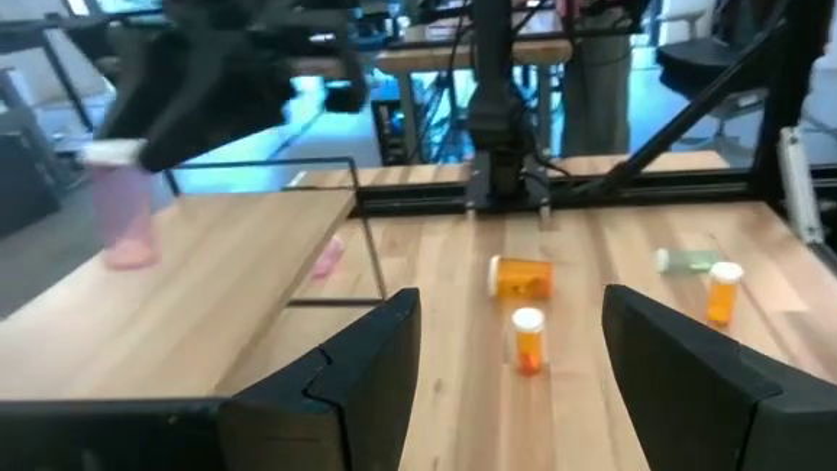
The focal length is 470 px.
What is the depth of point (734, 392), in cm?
6.1
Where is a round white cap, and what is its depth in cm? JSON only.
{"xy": [113, 151], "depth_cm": 21.4}
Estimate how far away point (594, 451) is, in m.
0.365
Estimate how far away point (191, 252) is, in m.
0.391
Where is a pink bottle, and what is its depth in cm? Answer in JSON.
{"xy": [120, 180], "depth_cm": 21.6}
